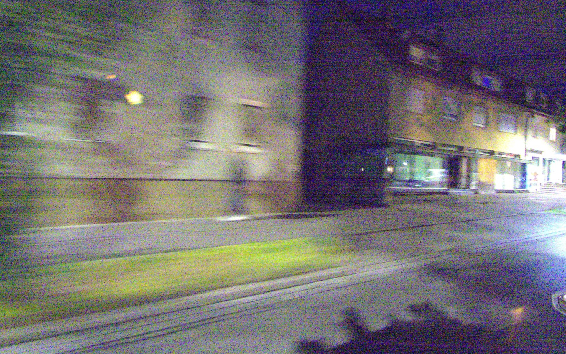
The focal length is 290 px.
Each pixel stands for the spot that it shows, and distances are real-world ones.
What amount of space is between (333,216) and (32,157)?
7007mm

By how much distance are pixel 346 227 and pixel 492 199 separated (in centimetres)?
1197

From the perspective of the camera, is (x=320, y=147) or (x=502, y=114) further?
(x=502, y=114)

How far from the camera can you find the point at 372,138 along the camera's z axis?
1822 cm

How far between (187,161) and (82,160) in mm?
2372

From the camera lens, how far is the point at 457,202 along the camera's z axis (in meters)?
13.4

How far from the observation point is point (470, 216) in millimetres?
9753

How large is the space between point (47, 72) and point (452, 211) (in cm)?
1161

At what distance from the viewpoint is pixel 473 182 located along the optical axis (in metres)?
22.6

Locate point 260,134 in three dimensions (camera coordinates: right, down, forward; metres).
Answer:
(-0.78, -1.35, 9.07)

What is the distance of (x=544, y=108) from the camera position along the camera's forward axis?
1125 inches

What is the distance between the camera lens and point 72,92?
21.7ft

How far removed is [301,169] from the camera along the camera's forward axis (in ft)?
77.1

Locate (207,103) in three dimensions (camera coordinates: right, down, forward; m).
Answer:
(-2.20, -2.05, 8.22)

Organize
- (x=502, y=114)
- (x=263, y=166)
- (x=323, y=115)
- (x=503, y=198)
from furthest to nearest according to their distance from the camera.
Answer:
(x=502, y=114) → (x=323, y=115) → (x=503, y=198) → (x=263, y=166)

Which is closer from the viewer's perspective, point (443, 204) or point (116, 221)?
point (116, 221)

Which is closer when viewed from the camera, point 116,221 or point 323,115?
point 116,221

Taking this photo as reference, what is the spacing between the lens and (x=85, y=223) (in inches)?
264

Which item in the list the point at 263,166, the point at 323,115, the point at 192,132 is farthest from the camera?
the point at 323,115

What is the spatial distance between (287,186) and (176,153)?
3561 millimetres

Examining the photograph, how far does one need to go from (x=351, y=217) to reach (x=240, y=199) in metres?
3.30

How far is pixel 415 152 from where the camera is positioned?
20.6 m

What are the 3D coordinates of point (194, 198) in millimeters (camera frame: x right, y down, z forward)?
(-2505, 529, 8034)
